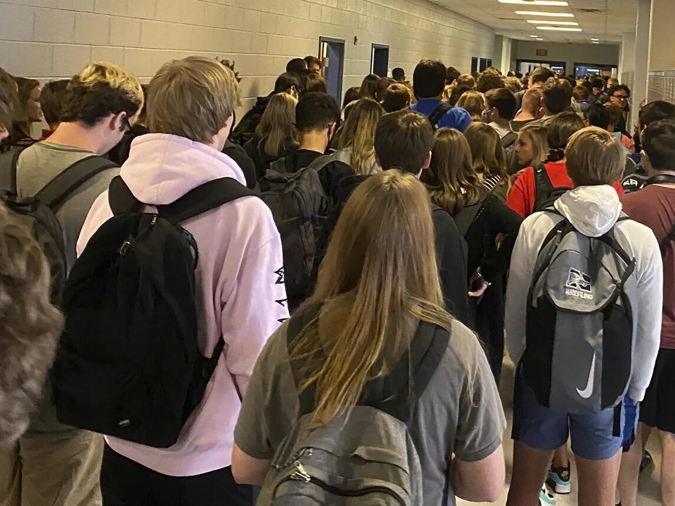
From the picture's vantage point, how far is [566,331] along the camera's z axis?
2.33 metres

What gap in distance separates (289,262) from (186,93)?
1102mm

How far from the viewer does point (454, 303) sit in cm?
244

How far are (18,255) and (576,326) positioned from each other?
73.8 inches

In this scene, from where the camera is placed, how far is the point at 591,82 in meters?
10.5

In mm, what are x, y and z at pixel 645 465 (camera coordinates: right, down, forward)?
(1418, 979, 3550)

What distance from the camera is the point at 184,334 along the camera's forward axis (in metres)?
1.64

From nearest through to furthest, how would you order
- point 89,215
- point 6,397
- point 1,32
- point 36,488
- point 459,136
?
point 6,397 → point 89,215 → point 36,488 → point 459,136 → point 1,32

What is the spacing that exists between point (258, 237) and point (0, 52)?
333cm

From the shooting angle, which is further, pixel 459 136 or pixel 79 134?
pixel 459 136

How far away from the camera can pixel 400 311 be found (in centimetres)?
134

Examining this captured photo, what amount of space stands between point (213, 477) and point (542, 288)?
119 cm

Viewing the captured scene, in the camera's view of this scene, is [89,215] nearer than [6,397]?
No

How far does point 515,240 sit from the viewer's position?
274cm

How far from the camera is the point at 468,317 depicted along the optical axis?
2.66 metres

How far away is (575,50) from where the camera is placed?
30.7 metres

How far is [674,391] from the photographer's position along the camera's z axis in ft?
9.24

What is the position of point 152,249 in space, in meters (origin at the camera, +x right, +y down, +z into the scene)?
(-0.39, -0.01, 1.61)

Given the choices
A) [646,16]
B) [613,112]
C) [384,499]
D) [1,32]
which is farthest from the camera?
[646,16]

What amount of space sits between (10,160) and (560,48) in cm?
3115

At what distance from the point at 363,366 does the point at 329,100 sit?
7.08ft

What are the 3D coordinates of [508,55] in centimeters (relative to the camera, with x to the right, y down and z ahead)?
(633, -734, 2863)
